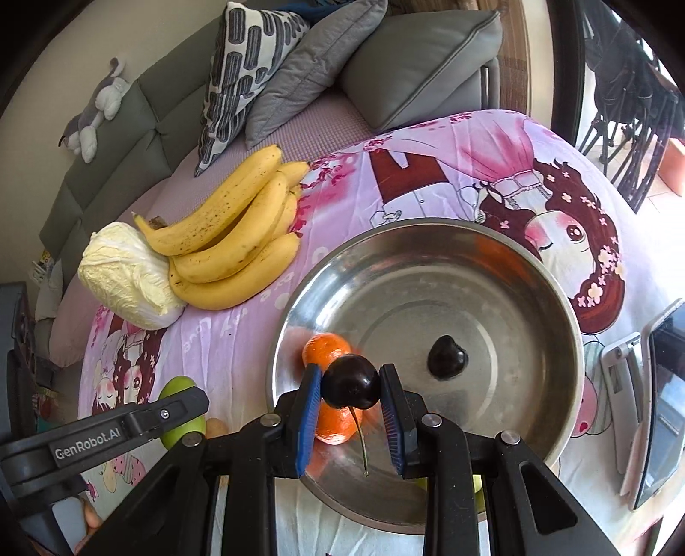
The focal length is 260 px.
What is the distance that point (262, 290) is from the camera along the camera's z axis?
290 millimetres

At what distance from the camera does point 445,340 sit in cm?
17.5

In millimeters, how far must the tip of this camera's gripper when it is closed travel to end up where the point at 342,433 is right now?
64

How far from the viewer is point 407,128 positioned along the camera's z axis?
33.9cm

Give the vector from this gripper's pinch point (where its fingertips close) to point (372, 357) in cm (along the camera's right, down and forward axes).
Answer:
(1.9, 0.9, 8.1)

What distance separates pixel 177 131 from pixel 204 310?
92.5 centimetres

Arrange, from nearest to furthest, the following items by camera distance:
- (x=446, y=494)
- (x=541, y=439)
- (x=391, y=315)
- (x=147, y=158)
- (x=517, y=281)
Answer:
(x=446, y=494) → (x=541, y=439) → (x=517, y=281) → (x=391, y=315) → (x=147, y=158)

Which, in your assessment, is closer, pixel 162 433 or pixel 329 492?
pixel 162 433

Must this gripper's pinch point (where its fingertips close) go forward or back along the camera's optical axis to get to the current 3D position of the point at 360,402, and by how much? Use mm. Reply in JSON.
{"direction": "back", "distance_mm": 18}

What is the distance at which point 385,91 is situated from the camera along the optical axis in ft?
1.02

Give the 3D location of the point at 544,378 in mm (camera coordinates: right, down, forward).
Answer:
(146, 57, 148)

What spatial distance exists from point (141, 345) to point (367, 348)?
1.246 ft

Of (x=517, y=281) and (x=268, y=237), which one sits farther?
(x=268, y=237)

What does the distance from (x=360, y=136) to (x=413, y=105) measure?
0.343 ft

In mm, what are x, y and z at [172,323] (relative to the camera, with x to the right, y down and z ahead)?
(-254, 32, 321)

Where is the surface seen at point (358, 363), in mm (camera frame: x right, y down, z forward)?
(5, 28, 117)

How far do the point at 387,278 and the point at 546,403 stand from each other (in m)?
0.17

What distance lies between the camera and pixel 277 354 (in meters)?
0.21

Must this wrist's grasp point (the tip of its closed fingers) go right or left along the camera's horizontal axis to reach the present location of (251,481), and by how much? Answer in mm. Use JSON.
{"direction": "left", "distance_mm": 25}

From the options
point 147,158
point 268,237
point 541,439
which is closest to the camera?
point 541,439

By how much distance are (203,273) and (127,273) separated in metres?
0.10

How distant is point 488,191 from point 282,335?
0.25 m

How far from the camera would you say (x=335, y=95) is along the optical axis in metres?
0.44

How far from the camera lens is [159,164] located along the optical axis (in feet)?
2.56

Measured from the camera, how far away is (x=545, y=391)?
0.14 metres

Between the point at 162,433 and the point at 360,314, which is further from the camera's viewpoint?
the point at 360,314

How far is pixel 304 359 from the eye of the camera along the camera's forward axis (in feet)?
0.65
